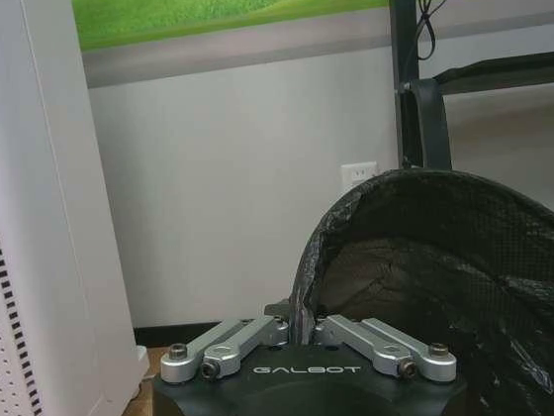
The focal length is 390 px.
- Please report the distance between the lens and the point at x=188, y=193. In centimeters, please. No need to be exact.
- 97 cm.
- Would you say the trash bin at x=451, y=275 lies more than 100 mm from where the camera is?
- Yes.
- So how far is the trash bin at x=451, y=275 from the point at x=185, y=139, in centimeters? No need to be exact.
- 79 cm.
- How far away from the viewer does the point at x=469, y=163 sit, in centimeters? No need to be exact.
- 92 cm.
